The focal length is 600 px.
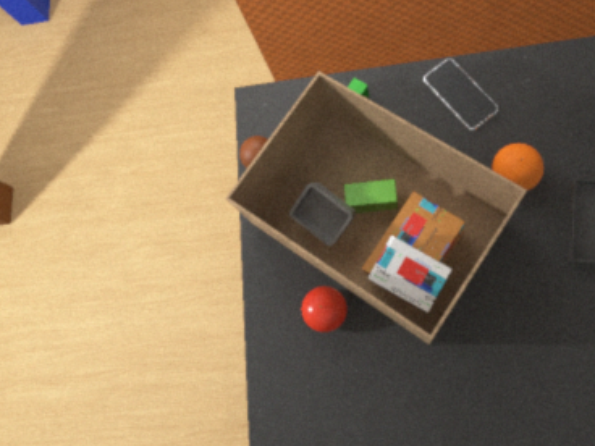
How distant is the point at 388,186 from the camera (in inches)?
40.09

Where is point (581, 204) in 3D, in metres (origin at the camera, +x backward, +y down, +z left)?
(-1.002, -0.033, -0.489)

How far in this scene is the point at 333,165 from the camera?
1104 millimetres

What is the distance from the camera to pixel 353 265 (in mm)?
1054

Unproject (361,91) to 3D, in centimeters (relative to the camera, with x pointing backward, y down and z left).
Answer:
(-108.1, -24.4, -11.9)

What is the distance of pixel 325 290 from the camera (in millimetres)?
998

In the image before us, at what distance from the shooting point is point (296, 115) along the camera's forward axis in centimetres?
98.6

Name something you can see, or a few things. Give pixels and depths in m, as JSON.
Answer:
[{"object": "block", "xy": [372, 196], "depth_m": 1.020}, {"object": "tray", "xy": [322, 214], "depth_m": 1.038}, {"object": "box", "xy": [409, 273], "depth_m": 0.904}, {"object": "phone", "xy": [461, 94], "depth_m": 1.083}]

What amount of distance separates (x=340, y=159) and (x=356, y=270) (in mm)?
211

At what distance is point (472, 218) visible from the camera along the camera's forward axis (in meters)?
1.03

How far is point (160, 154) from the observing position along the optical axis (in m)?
1.91

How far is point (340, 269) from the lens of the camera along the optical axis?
1057 millimetres
